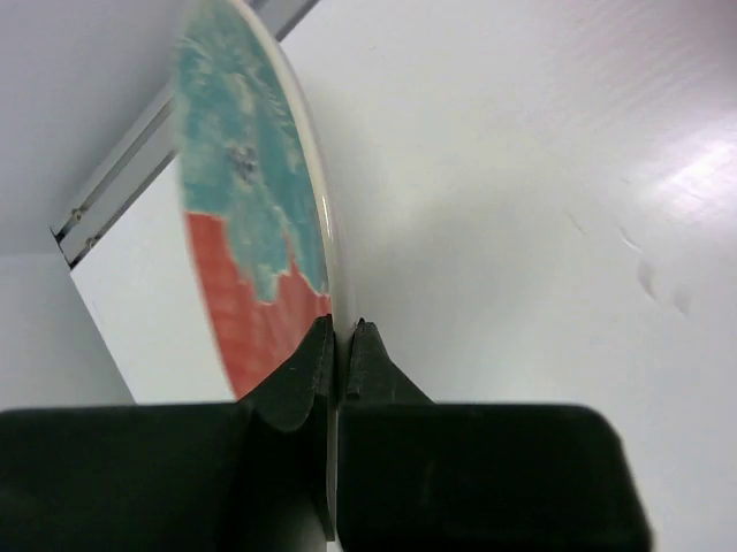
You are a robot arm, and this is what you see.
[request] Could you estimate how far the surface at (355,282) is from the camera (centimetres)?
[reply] About 26.5 cm
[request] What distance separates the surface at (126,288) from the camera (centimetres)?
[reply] About 34.9 cm
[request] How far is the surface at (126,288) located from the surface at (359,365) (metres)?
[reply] About 0.310 m
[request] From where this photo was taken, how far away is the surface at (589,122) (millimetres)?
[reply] About 206 mm
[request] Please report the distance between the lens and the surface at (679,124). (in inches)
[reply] About 7.5 in
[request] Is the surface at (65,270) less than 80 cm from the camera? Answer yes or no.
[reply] Yes
